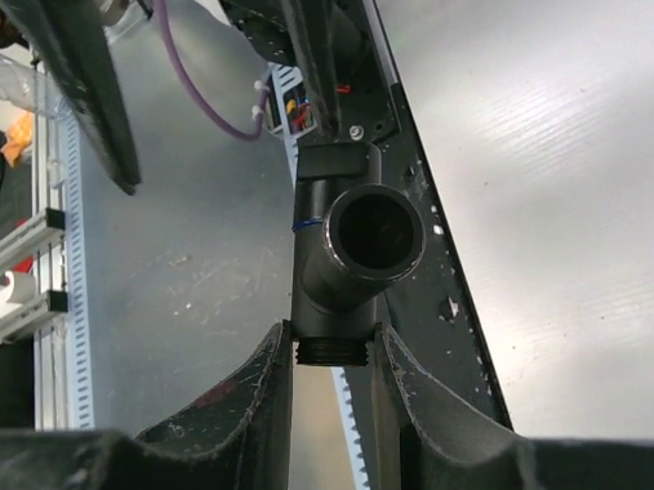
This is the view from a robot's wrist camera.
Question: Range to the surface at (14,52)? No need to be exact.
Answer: Approx. 139 cm.

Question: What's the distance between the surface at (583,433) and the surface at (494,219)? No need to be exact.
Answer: Approx. 16 cm.

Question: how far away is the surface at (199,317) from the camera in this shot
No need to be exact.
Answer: Approx. 53 cm.

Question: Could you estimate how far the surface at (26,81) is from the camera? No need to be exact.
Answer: Approx. 72 cm.

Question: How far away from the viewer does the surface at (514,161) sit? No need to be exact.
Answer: Approx. 38 cm.

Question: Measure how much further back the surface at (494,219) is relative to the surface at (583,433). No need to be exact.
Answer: Approx. 6 cm.

